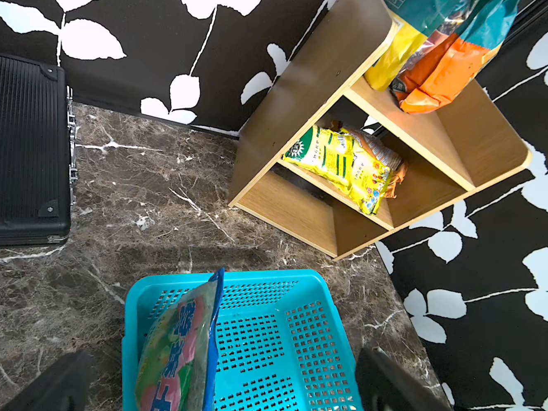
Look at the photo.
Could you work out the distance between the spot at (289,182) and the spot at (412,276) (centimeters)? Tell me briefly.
~47.9 cm
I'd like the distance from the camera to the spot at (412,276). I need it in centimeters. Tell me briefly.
Close to 91.9 cm.
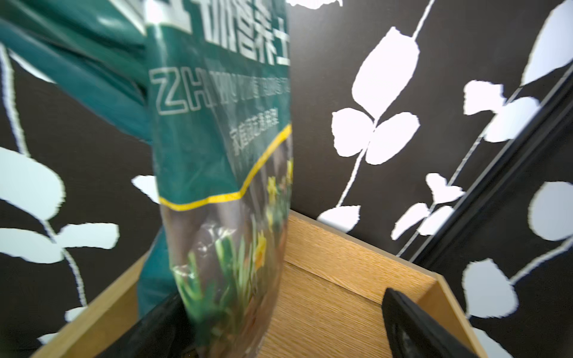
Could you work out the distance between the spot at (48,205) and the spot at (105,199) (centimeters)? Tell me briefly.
~6.6 cm
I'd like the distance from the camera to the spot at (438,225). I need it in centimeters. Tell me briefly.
Close to 43.2 cm.
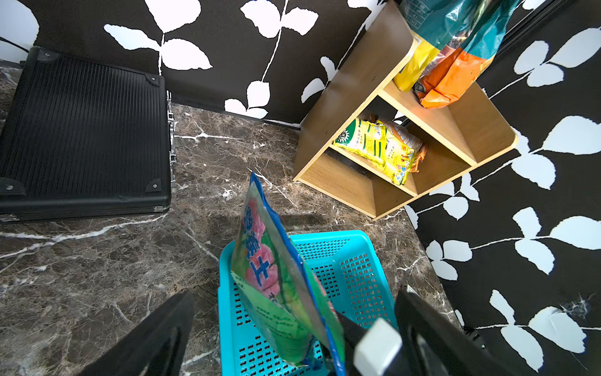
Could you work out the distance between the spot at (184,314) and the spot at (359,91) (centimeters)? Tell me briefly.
~45.3 cm
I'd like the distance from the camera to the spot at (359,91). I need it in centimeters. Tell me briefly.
Close to 43.7 cm.
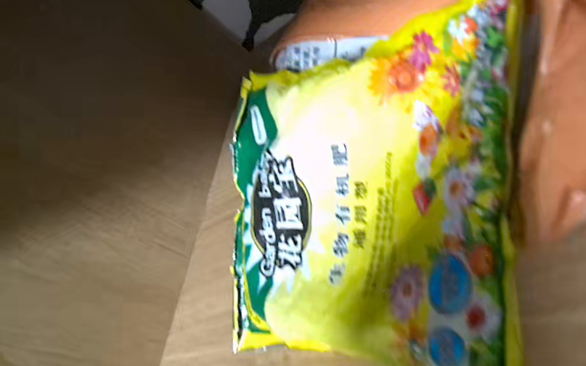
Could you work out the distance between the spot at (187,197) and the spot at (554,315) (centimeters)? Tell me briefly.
~24.4 cm
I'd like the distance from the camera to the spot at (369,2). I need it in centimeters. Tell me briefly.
Close to 15.4 cm.
